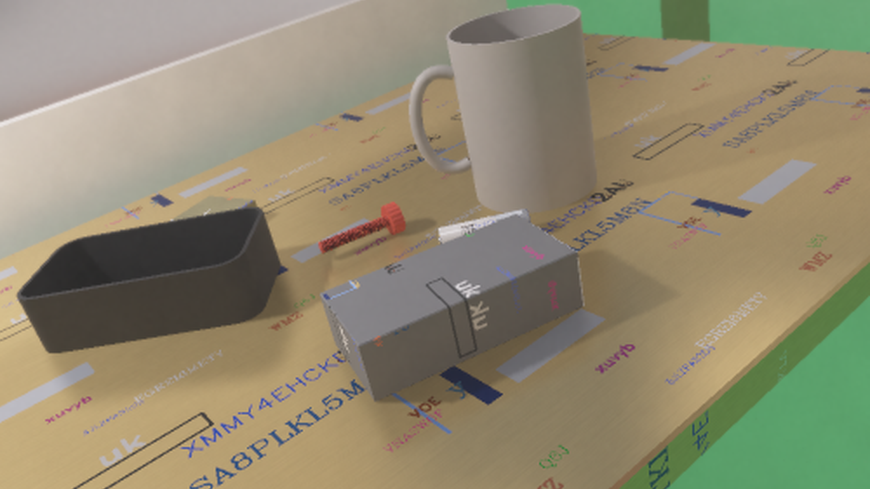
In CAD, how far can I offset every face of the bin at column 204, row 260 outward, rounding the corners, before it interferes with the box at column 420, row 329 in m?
About 0.08 m
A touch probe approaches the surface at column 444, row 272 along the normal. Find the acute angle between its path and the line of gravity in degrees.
About 0°
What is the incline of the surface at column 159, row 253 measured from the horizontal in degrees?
About 90°
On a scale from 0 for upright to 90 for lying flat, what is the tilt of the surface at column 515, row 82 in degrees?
About 0°
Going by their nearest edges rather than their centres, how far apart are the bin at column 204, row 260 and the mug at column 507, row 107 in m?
About 0.13 m
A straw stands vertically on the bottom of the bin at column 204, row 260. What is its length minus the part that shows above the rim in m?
About 0.04 m
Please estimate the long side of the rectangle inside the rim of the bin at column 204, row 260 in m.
About 0.16 m
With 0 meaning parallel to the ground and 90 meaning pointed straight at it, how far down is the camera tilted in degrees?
About 28°
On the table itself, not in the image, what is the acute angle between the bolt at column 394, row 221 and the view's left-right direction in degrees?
About 28°
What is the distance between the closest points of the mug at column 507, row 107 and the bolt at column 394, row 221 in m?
About 0.04 m
